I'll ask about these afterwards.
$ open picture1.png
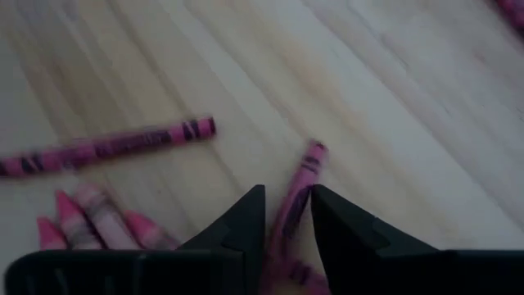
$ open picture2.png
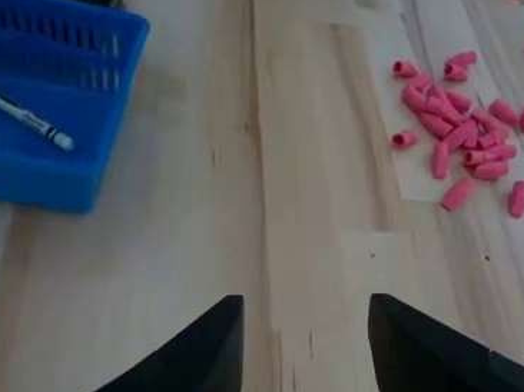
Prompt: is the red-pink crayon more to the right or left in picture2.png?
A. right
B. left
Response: A.

